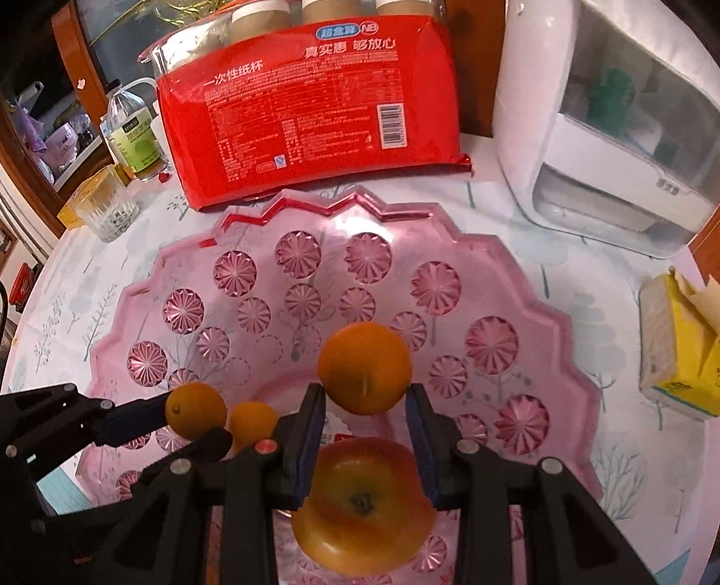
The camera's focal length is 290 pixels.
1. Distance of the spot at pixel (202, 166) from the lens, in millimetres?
It's roughly 226 mm from the lens.
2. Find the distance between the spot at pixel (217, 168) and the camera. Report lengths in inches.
Looks like 8.9 in.
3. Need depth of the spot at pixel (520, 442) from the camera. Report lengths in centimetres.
Approximately 10.7 cm.
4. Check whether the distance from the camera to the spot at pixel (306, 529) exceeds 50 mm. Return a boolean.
true
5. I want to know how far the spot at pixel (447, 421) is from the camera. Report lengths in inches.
Roughly 3.5 in.
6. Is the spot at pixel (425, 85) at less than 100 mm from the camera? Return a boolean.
false
